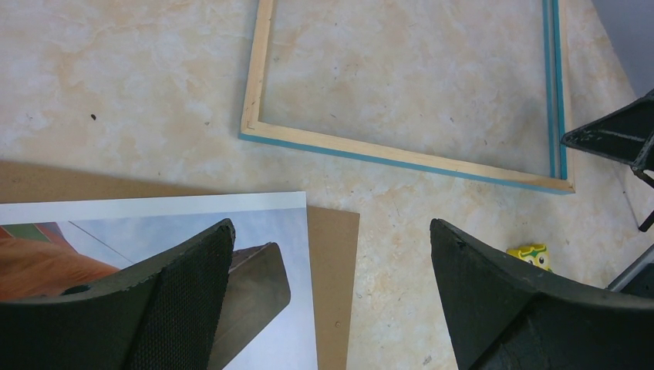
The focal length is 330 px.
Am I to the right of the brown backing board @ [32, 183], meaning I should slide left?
yes
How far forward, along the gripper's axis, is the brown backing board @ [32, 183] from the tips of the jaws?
0.089 metres
